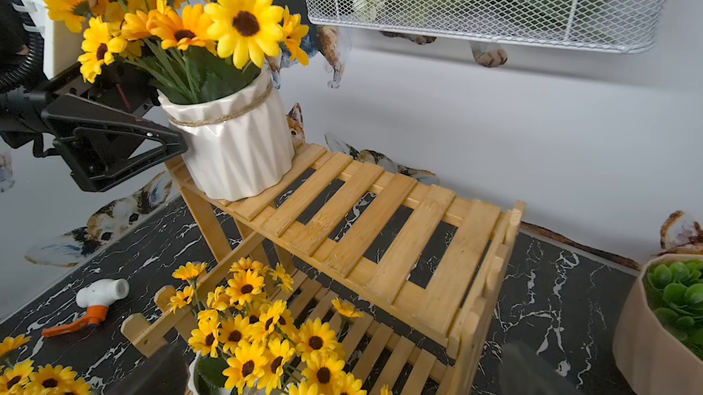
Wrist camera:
Only counting the approach direction, the beige pot at 681,387 is forward of the fingertip plane by 131 mm.
For the TCP to aim directly at the beige pot at 681,387, the required in-plane correction is 319 mm to the right and 218 mm down.
